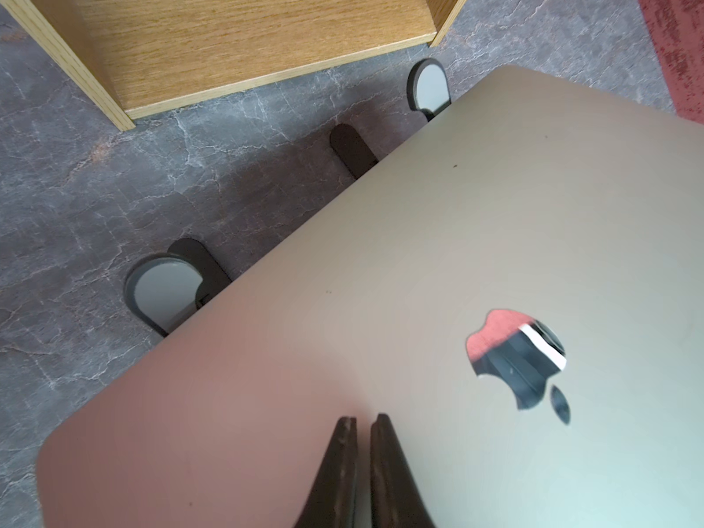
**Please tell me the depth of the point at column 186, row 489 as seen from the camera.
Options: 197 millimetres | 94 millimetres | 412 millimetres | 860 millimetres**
94 millimetres

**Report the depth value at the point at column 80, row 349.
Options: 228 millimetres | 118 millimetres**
228 millimetres

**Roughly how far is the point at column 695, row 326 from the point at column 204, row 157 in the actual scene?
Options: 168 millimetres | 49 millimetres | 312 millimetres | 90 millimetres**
312 millimetres

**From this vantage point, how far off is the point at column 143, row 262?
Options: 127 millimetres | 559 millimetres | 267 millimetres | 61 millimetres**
127 millimetres

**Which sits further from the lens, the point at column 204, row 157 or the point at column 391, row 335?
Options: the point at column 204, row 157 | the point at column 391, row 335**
the point at column 204, row 157

